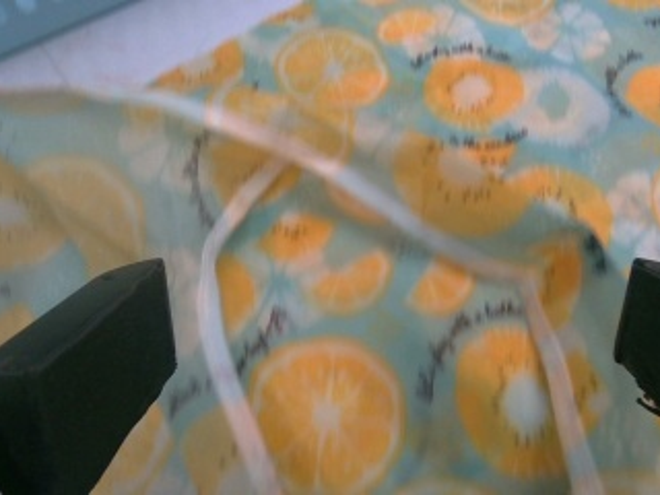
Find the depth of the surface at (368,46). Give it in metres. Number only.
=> 0.220
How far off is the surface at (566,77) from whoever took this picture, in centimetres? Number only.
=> 20.3
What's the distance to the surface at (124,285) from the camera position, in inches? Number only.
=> 3.1
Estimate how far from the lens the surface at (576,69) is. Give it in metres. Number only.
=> 0.205
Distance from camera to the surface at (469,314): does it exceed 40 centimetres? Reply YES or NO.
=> NO
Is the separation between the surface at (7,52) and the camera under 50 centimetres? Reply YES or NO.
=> YES
